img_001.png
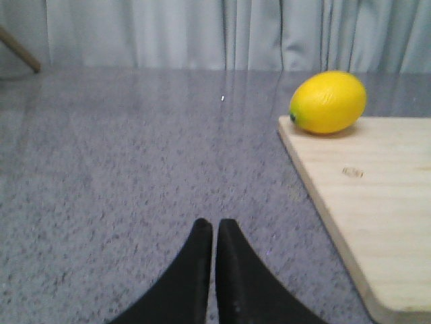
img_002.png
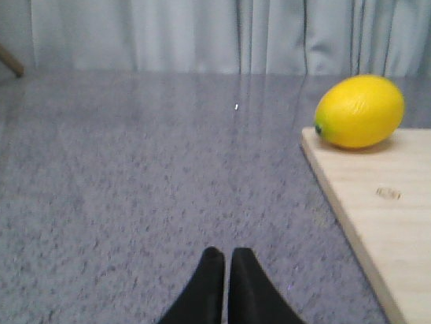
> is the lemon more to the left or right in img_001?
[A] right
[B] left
[A]
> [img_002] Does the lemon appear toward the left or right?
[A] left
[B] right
[B]
